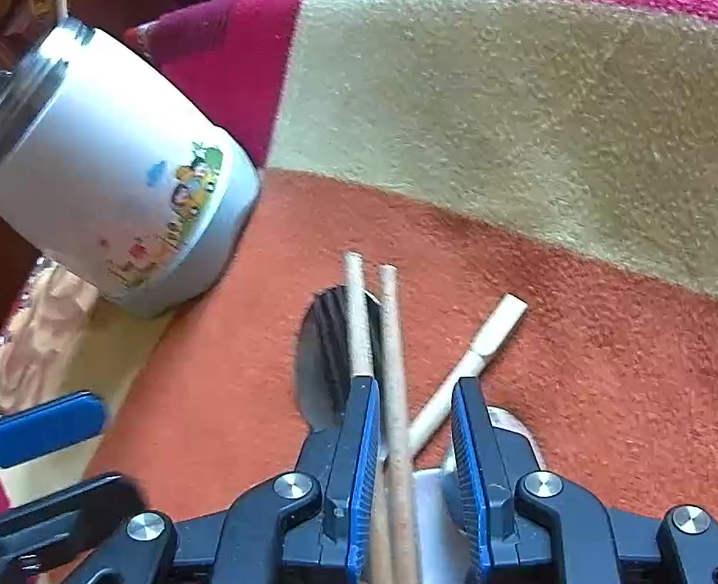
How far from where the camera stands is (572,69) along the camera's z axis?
0.428 feet

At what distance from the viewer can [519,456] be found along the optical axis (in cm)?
9.0

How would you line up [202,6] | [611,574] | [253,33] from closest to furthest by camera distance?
[611,574] → [253,33] → [202,6]

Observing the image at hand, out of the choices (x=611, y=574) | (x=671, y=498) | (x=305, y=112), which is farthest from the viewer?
(x=305, y=112)

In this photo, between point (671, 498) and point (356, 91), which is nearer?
point (671, 498)

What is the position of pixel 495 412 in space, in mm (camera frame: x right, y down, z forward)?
(38, 35, 131)

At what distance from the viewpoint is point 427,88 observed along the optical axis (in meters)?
0.17

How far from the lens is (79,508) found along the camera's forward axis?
10.3cm

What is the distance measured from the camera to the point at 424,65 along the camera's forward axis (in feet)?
0.55

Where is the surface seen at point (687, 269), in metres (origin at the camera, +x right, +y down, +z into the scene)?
(0.094, -0.006, 0.116)

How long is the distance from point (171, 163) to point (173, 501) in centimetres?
14.0

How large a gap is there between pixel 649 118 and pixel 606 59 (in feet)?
0.08

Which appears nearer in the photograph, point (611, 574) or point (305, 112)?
point (611, 574)

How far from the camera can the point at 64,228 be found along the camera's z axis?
0.567 feet

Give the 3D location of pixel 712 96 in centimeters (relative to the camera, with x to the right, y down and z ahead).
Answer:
(10.0, -5.6, 10.3)

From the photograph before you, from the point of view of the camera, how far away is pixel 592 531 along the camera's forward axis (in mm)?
65

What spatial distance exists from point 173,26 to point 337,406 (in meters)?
0.30

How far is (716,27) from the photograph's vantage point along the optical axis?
0.10m

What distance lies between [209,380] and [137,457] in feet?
0.18

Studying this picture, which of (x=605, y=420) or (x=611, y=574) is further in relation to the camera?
(x=605, y=420)

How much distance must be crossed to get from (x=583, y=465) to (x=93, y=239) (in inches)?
7.69

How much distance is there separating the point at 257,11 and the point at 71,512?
0.25 metres

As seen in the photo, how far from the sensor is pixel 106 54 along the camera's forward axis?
160mm
